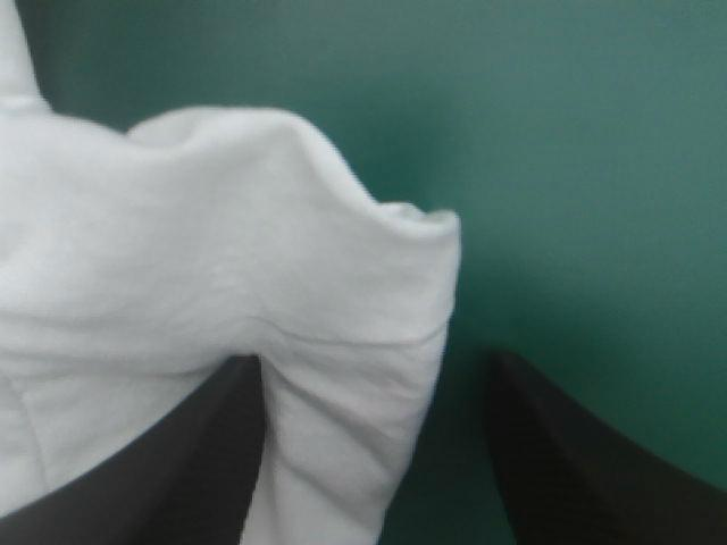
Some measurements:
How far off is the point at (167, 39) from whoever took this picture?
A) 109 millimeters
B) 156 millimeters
A

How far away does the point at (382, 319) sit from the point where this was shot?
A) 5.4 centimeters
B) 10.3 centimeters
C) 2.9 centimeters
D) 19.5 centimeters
B

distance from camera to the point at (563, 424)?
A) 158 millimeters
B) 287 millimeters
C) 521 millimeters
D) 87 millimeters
D

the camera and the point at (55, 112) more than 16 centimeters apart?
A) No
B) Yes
A

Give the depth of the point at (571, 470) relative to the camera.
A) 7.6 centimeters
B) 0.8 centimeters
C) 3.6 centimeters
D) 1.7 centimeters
A

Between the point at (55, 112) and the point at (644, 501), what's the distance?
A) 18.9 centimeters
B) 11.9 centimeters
B

